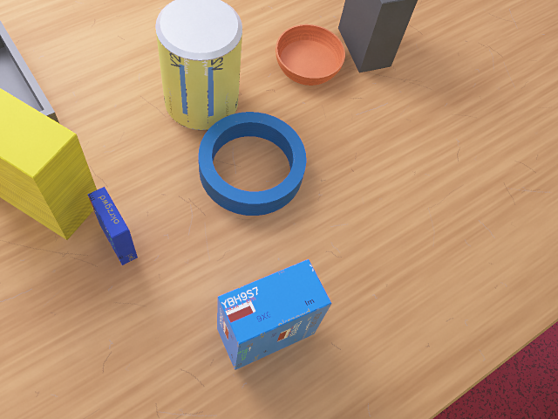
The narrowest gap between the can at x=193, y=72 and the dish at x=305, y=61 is 5.3cm.
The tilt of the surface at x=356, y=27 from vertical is 0 degrees.
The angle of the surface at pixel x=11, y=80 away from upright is 90 degrees.
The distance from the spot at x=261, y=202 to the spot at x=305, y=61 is 19.3cm.
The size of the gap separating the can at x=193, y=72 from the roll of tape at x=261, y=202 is 0.5cm.
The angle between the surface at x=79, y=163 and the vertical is 0 degrees.
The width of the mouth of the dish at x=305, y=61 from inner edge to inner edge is 7.1cm.
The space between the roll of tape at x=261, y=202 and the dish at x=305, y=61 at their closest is 6.2cm.
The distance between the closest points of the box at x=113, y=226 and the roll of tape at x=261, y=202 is 8.4cm.
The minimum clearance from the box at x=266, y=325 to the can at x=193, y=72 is 18.5cm.
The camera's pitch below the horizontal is 62 degrees.
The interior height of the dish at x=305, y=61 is 1.7cm.
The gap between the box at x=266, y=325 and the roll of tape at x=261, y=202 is 8.2cm.
